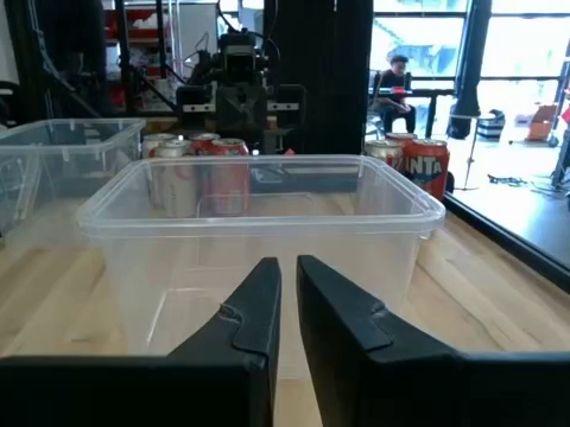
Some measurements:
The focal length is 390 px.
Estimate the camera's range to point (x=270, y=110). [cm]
57.7 cm
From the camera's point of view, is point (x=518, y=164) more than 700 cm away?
no
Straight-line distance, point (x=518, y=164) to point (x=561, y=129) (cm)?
39.3 cm
